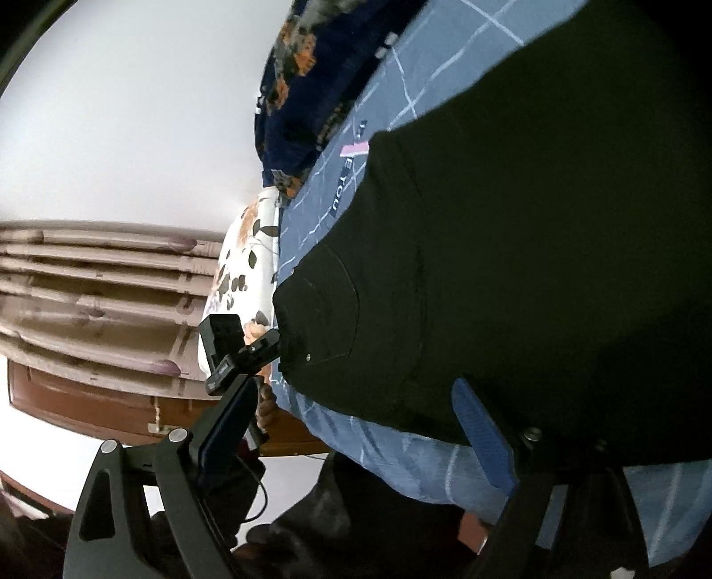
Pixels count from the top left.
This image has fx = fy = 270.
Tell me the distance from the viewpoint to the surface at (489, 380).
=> Roughly 4.5 in.
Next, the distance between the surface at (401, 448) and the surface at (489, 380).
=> Roughly 3.7 in.
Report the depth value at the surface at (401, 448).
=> Roughly 6.9 in.
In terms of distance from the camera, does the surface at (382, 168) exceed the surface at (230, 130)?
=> No.
